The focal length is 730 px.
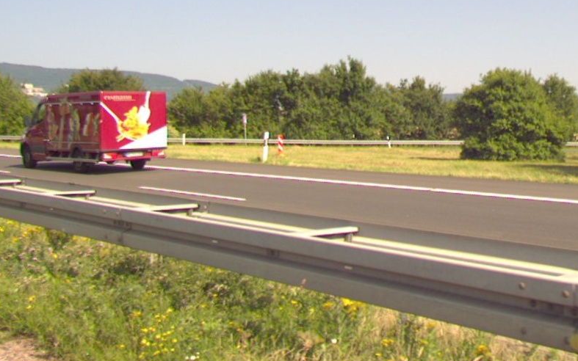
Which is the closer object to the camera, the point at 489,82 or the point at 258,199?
the point at 258,199

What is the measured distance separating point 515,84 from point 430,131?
29.8 m

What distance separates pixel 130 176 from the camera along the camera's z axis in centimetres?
2197

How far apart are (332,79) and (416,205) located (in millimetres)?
61157

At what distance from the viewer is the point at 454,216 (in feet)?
39.1

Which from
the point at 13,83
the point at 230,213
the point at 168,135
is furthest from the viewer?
the point at 13,83

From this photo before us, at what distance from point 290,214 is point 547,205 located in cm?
457

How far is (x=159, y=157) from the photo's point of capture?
21.1 metres

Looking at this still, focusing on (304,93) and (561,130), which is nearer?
(561,130)

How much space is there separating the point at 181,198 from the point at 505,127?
32076 millimetres

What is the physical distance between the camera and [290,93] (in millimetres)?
72669

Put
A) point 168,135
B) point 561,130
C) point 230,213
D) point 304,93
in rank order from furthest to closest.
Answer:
1. point 304,93
2. point 561,130
3. point 168,135
4. point 230,213

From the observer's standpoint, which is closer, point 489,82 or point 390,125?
point 489,82

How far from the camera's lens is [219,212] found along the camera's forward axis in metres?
13.5

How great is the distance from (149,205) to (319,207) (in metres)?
3.43

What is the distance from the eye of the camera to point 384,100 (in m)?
73.0

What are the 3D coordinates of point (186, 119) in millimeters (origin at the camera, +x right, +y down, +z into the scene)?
(-2723, -1654, 20902)

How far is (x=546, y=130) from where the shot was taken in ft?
145

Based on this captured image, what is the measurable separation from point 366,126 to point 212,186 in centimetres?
5484

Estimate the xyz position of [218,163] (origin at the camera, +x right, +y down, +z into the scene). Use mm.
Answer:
(-2348, -601, 26577)

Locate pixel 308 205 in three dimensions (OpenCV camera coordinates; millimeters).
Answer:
(396, 446, 14038)

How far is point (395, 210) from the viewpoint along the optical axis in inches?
508

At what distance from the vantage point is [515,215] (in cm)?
1167
